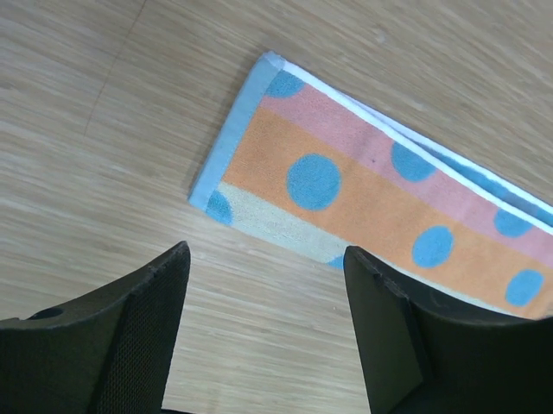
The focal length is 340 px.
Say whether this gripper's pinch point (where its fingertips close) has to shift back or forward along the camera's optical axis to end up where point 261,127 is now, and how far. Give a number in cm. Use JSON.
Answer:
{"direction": "forward", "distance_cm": 10.4}

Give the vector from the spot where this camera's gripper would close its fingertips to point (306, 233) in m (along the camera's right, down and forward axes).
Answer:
(0.028, 0.003, 0.141)

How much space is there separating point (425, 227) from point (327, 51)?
176 millimetres

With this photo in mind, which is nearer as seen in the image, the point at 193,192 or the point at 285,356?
the point at 193,192

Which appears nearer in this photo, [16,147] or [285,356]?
[16,147]

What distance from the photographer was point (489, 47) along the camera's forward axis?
266mm

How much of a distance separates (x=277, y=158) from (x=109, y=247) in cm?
14.8

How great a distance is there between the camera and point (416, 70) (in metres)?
0.262

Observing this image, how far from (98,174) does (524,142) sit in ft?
1.177

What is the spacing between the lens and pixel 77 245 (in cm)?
25.7

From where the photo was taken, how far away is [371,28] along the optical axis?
9.62 inches

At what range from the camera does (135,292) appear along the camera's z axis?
0.289 ft

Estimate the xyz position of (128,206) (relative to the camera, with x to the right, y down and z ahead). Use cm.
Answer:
(-11.2, -0.2, 25.4)

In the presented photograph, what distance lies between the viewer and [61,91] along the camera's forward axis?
221 mm

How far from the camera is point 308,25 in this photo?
236 millimetres

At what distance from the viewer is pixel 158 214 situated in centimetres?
26.1

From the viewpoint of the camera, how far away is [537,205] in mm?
329

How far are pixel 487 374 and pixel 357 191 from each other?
0.766 ft

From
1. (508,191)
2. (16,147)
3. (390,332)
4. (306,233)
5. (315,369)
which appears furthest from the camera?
(315,369)

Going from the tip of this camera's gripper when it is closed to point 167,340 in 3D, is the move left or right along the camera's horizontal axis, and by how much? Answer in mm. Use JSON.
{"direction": "left", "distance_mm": 34}

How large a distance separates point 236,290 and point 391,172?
0.548 ft

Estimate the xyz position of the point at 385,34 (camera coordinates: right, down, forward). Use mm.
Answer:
(80, -129, 248)

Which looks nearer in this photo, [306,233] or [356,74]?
[356,74]

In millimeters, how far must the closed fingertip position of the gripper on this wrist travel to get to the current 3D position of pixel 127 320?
75

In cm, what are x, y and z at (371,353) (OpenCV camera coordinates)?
(3.1, 4.7, 11.0)

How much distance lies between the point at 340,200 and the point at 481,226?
0.149 m

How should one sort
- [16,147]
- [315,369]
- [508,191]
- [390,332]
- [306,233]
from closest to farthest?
1. [390,332]
2. [16,147]
3. [306,233]
4. [508,191]
5. [315,369]
